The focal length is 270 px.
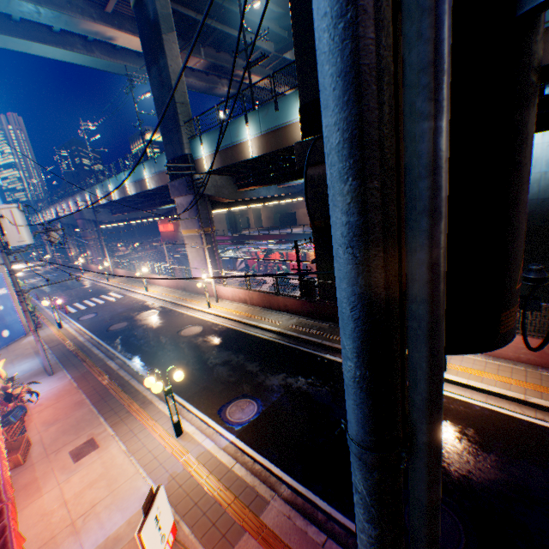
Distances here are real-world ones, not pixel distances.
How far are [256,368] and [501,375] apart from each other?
8628mm

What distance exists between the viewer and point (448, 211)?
117 cm

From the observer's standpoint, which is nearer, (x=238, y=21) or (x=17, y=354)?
(x=17, y=354)

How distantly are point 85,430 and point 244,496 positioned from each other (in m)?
6.25

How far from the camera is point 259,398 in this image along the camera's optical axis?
978 cm

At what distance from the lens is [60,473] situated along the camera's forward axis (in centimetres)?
762

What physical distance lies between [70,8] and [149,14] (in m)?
8.79

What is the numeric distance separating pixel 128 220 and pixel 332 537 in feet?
175

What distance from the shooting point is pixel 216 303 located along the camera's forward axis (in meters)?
19.8

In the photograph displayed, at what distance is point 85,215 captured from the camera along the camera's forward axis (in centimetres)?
4297

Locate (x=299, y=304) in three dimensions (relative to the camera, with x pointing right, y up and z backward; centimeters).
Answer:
(142, -166, -1537)

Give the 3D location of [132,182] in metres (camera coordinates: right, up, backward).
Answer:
(-15.47, 10.05, -29.91)

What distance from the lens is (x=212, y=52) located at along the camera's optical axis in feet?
106

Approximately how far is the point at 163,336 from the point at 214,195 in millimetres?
12199

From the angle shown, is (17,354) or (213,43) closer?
(17,354)

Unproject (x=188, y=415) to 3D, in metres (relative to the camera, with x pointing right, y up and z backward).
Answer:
(-2.96, -4.84, -9.42)

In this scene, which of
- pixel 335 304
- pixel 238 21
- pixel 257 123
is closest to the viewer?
pixel 335 304

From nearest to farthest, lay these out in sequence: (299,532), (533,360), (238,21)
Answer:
(299,532) < (533,360) < (238,21)

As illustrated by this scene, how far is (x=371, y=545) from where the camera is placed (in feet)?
3.86

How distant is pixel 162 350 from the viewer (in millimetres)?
14336

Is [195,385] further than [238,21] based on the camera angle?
No

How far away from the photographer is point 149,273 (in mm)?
28000

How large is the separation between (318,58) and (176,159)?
2430cm
